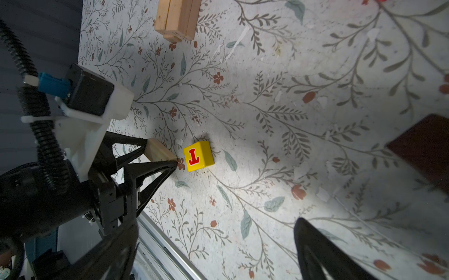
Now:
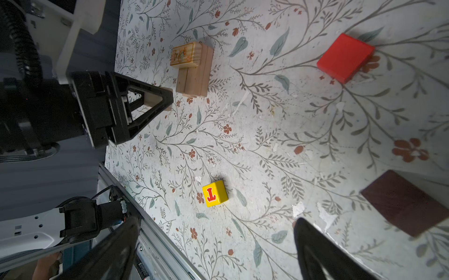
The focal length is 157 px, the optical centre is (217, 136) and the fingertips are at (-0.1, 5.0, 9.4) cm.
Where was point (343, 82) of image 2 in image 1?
[381, 0]
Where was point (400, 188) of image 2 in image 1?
[447, 133]
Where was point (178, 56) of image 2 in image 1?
out of view
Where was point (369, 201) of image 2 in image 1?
[398, 155]
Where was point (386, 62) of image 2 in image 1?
out of view
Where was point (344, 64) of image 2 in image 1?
out of view
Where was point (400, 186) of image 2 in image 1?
[448, 131]
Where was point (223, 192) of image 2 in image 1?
[209, 155]
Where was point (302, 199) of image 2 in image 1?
[308, 158]
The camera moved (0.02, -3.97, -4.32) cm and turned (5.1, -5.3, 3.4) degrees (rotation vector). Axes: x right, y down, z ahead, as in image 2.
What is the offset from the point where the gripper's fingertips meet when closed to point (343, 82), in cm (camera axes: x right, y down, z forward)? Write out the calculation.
In image 1: (381, 0)
Lens distortion: small
With the camera's turn undone = (381, 0) rotated by (-5.1, 5.3, -3.4) degrees = (391, 1)
Shift in y = 1 - 82 = -81 px
Pixels from centre = 1 - 136 = -135 px
Depth = (focal length · move down - pixels from centre · move ahead) / shift = (157 · (-3.97) - (-135) · (-4.32)) / (-81) = (-623.29 - 583.2) / (-81) = -1206.49 / (-81) = 14.9 cm
Right of the camera ≈ 12.1 cm
Down from the camera ≈ -4.8 cm
Offset = (right, down, depth) - fingertips = (12.1, -4.8, 14.9) - (-0.1, 5.0, 9.4) = (12.2, -9.8, 5.5) cm
Is that point where the fingertips would close? no
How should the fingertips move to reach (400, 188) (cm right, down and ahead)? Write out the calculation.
In image 1: (447, 133)
Lens distortion: small
With the camera's turn undone = (447, 133) rotated by (-5.1, 5.3, -3.4) degrees = (499, 131)
Shift in x = 499 - 400 = 99 px
Pixels from centre = 499 - 217 = 282 px
Depth = (focal length · move right - pixels from centre · move ahead) / shift = (157 · 0.02 - 282 · (-4.32)) / 99 = (3.14 - (-1218.24)) / 99 = 1221.38 / 99 = 12.3 cm
Right of the camera ≈ 14.4 cm
Down from the camera ≈ 3.8 cm
Offset = (right, down, depth) - fingertips = (14.4, 3.8, 12.3) - (-0.1, 5.0, 9.4) = (14.5, -1.2, 2.9) cm
Is that point where the fingertips would close? no
